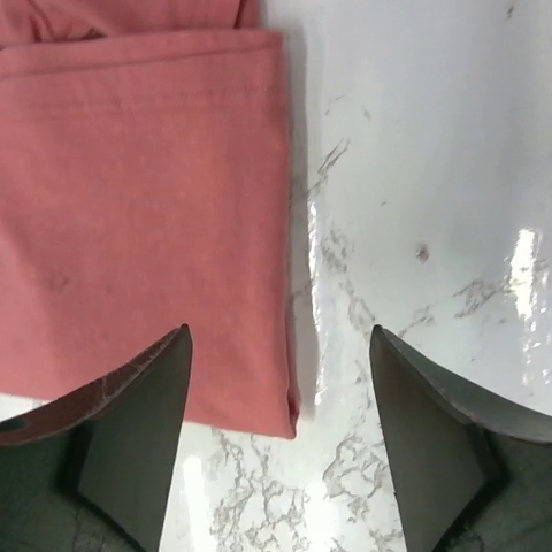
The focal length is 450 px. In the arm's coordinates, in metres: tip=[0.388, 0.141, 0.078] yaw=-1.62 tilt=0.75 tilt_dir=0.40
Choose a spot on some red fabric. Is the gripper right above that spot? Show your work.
Red fabric: at (105, 177)
Where the gripper would land: (333, 294)
Gap right in the picture ≈ -0.110 m
Gap up in the picture ≈ 0.055 m
Picture right, in the arm's axes = (cos(yaw), sin(yaw)) = (cos(-1.62), sin(-1.62)) = (-0.049, -0.999)
Picture up, in the arm's axes = (-sin(yaw), cos(yaw)) = (0.999, -0.049)
Move = gap right × picture right + gap up × picture up = -0.110 × (-0.049, -0.999) + 0.055 × (0.999, -0.049) = (0.060, 0.107) m
Target = tip + move = (0.388, 0.141) + (0.060, 0.107) = (0.448, 0.248) m
Distance to move = √(0.060² + 0.107²) = 0.123 m
Lined up (within 0.02 m)? 0.123 ≥ 0.02, so no
